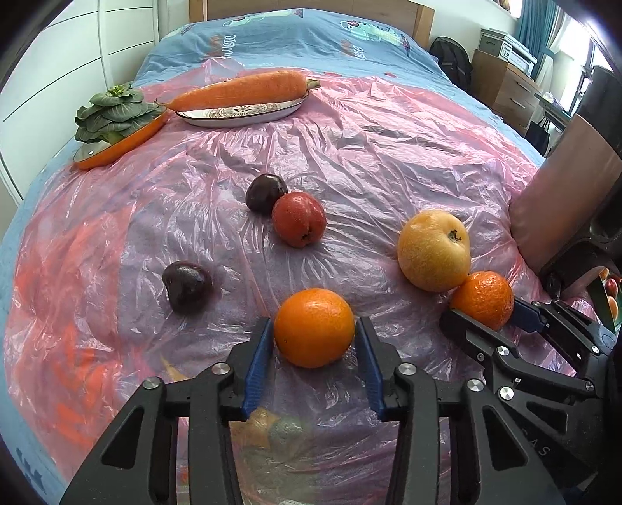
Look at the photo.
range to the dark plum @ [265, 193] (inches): 5.8
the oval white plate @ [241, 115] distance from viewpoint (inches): 8.7
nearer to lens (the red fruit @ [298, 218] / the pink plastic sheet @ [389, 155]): red fruit
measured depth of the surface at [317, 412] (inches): 3.8
